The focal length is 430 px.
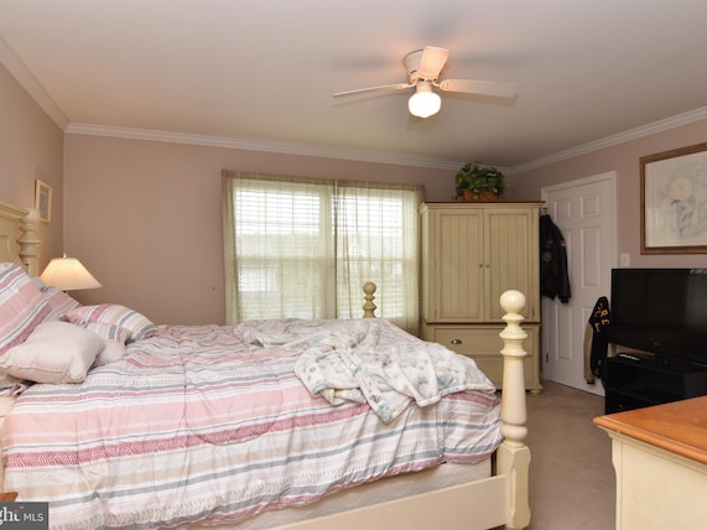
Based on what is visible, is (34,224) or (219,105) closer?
(34,224)

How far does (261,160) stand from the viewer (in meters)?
4.07

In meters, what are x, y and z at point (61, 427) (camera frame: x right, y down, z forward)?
(-0.89, 0.49, 1.32)

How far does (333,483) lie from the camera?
1.54 metres

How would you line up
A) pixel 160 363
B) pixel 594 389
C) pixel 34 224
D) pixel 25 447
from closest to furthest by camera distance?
pixel 25 447 < pixel 160 363 < pixel 34 224 < pixel 594 389

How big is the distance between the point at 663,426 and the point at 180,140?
12.8 feet

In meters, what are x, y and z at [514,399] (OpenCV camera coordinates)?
(0.66, 0.55, 1.76)

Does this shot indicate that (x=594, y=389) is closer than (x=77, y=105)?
No

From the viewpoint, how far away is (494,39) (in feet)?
7.20

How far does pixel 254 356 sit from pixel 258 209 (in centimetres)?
227

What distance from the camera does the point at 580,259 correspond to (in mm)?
4166

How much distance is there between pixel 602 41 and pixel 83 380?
9.17ft

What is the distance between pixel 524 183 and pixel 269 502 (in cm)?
442

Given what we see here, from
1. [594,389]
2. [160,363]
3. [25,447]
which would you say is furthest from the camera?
[594,389]

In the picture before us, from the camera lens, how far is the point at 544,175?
459 cm

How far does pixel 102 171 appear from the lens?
3.61 meters

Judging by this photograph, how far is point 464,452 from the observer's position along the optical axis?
5.71 ft

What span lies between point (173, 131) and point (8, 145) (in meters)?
1.38

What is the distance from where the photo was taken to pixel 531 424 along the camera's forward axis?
129 inches

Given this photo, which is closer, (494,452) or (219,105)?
(494,452)

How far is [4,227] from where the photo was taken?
7.48ft

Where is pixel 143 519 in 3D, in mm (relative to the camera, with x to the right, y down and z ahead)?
(-656, 793, 1346)

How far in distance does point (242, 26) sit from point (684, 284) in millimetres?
3329
